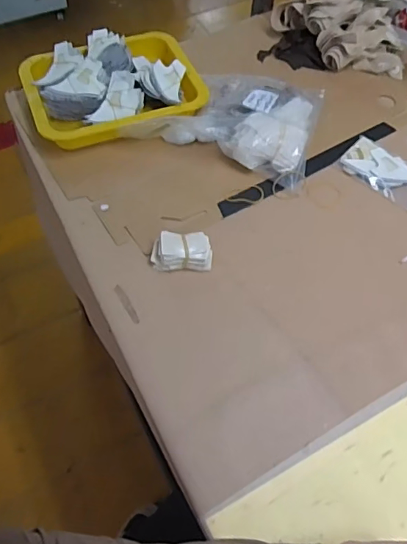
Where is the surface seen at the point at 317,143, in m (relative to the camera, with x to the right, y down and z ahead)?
(0.159, -0.184, 0.677)

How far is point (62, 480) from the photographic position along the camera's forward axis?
1.10 metres

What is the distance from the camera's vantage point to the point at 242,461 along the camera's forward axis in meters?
0.48

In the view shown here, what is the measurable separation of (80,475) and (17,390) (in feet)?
0.86

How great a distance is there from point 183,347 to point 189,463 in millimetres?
120

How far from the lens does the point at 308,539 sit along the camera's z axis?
1.455ft

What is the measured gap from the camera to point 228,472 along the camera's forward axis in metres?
0.47

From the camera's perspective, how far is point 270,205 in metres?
0.63

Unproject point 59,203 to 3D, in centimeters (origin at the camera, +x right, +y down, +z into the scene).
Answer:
(-19.0, -9.1, 60.8)

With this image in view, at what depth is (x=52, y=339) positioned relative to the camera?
1242 millimetres

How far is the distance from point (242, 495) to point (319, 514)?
71 mm

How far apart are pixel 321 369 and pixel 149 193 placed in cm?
30.9

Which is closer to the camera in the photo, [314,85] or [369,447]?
[369,447]

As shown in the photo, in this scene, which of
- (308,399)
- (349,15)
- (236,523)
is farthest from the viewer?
(349,15)

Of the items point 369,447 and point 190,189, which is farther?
point 190,189

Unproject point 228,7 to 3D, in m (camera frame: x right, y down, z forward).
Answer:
(0.101, -1.115, 1.954)

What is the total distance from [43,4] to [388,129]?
1.51 meters

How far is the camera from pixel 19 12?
64.07 inches

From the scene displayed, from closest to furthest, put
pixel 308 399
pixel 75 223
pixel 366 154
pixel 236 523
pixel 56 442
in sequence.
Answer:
pixel 236 523 < pixel 308 399 < pixel 75 223 < pixel 366 154 < pixel 56 442

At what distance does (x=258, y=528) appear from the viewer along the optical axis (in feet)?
1.47

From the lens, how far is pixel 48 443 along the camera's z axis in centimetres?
113.2

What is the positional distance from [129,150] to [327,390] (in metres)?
0.41

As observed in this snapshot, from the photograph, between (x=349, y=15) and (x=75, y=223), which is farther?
(x=349, y=15)
